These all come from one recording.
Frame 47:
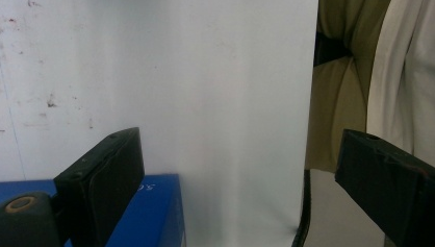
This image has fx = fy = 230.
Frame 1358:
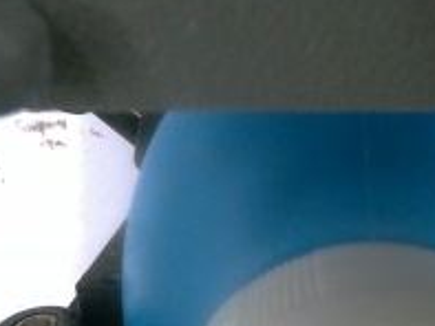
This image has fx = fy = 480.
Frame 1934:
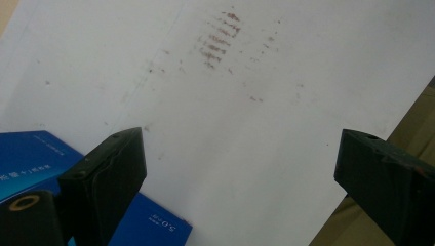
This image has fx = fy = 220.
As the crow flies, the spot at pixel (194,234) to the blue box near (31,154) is 21.5 cm.
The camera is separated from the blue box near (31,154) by 24.6 cm.
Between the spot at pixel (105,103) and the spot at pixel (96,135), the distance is 4.6 cm.
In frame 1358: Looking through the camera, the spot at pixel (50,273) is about 30.5 cm away.
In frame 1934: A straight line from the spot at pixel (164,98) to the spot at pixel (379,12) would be 27.9 cm long.
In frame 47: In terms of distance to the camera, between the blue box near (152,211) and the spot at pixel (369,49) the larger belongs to the spot at pixel (369,49).
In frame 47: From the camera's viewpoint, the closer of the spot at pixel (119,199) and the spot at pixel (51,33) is the spot at pixel (119,199).
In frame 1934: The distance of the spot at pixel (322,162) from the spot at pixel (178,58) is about 22.5 cm.
